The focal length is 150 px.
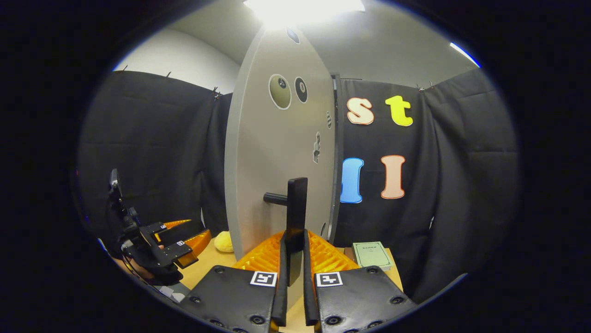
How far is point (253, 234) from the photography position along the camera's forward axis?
0.12 metres

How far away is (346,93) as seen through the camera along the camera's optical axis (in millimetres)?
766

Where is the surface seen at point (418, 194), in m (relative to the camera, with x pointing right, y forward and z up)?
(0.720, 0.632, -0.162)

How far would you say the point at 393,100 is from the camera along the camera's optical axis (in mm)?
689

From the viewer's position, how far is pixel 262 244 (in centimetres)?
10.5

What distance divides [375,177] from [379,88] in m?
0.67

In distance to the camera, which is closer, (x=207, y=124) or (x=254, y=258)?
(x=254, y=258)

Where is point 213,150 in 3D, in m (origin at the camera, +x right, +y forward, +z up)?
(-0.651, 1.018, 0.175)

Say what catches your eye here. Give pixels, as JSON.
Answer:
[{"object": "small green book", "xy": [372, 254]}, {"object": "door", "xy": [277, 152]}]

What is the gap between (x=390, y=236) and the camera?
2.269ft

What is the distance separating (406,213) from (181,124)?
173.2cm

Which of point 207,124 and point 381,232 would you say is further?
point 207,124

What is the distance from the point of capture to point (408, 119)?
2.180 ft

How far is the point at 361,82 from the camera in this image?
74.0 cm

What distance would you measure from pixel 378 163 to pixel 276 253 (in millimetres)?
795

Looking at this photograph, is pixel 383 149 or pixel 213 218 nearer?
pixel 383 149

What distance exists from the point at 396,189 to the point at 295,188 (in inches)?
32.41

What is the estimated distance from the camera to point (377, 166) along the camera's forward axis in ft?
2.38
